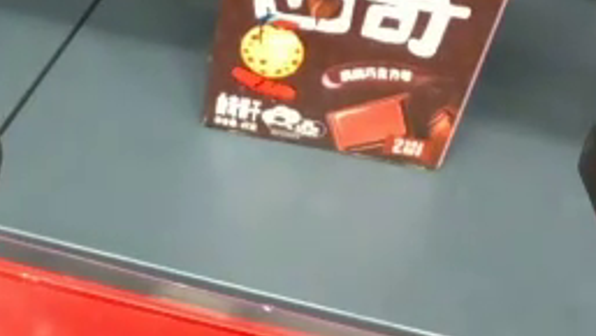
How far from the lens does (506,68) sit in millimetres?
355

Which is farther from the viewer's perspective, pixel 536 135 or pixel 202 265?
pixel 536 135

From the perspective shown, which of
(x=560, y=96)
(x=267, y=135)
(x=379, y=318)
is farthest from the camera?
(x=560, y=96)

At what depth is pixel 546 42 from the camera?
382 millimetres

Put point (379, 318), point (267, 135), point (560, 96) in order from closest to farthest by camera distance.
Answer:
point (379, 318) < point (267, 135) < point (560, 96)

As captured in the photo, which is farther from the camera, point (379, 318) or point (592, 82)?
point (592, 82)

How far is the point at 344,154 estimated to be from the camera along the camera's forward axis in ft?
0.933

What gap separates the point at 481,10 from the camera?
0.809 feet

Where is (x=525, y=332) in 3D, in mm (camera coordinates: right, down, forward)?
(69, 50, 237)

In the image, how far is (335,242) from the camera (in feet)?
0.822

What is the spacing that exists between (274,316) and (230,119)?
82 mm

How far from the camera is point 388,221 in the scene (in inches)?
10.35

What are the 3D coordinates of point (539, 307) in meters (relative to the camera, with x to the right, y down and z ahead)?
(0.076, 0.044, 0.246)

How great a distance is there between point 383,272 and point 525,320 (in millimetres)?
45

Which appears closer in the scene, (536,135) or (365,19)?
(365,19)

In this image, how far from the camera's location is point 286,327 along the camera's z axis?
0.226 metres

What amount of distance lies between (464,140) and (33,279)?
0.173 m

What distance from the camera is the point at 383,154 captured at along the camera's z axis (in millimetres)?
284

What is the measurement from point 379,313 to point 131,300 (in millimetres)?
75

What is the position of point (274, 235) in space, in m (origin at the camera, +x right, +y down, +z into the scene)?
(-0.008, 0.022, 0.248)

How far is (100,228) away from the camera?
23.6 centimetres

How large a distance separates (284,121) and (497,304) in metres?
0.096

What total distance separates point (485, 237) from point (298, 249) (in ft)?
0.223
